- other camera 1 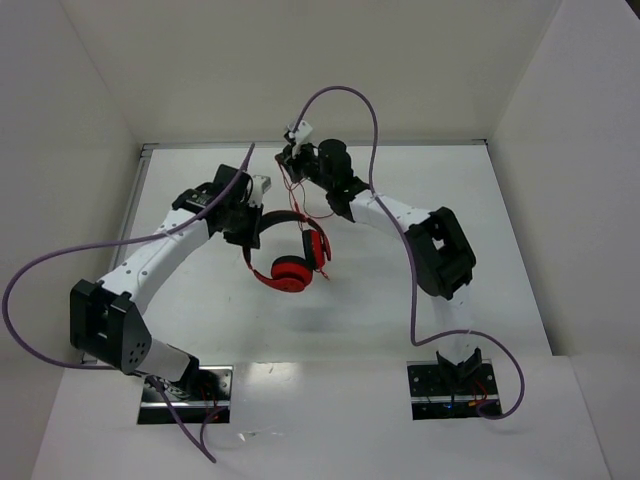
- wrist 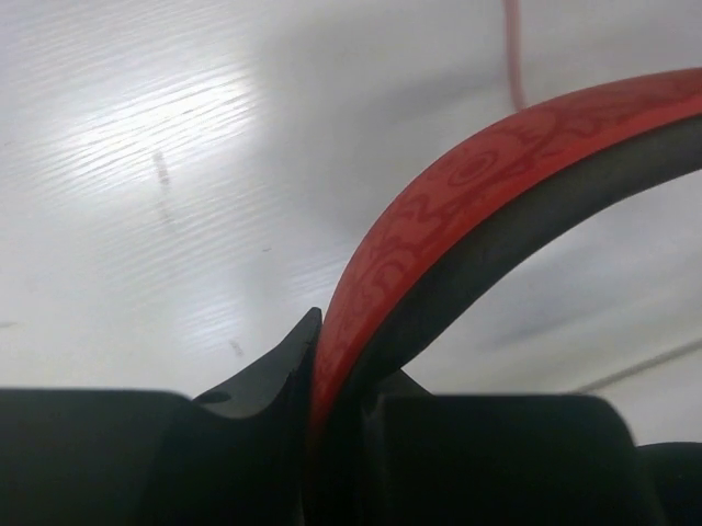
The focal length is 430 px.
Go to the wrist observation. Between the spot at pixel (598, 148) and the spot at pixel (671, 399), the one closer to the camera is the spot at pixel (598, 148).
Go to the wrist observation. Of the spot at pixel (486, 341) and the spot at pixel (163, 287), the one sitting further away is the spot at pixel (486, 341).
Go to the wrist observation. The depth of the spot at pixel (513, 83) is 10.4 inches.
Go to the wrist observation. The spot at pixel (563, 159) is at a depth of 2.6 inches.
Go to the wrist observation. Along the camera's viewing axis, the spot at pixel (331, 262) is 11.6 inches out.
